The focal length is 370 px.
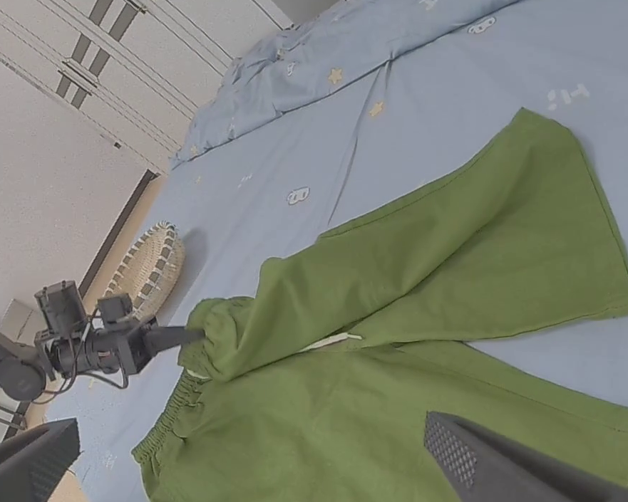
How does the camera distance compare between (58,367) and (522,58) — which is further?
(522,58)

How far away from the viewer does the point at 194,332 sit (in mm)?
438

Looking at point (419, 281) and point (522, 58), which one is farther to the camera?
point (522, 58)

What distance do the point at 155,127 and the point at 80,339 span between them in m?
1.867

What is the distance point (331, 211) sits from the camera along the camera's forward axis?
53.5 centimetres

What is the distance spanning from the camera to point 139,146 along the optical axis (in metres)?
2.153

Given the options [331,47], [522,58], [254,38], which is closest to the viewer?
[522,58]

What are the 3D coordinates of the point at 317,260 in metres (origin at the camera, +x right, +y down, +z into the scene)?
(0.004, 0.010, 0.364)

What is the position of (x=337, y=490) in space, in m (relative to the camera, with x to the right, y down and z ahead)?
(0.028, 0.214, 0.300)

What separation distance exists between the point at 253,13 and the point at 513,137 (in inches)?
47.24

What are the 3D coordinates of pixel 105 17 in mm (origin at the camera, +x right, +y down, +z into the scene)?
(-878, -1046, 1281)

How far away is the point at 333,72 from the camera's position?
734mm

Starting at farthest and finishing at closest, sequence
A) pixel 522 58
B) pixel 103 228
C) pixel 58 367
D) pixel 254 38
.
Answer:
1. pixel 103 228
2. pixel 254 38
3. pixel 522 58
4. pixel 58 367

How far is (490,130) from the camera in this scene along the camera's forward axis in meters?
0.419

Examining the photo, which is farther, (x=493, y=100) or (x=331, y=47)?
(x=331, y=47)

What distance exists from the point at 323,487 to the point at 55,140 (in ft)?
12.461

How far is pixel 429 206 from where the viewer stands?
14.00 inches

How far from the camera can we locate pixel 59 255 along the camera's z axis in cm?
290.5

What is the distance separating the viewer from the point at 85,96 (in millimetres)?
1799

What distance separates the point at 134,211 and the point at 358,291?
3678 mm

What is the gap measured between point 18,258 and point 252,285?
10.640ft

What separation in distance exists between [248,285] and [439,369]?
33.6 centimetres

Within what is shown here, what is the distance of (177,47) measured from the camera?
1383 mm
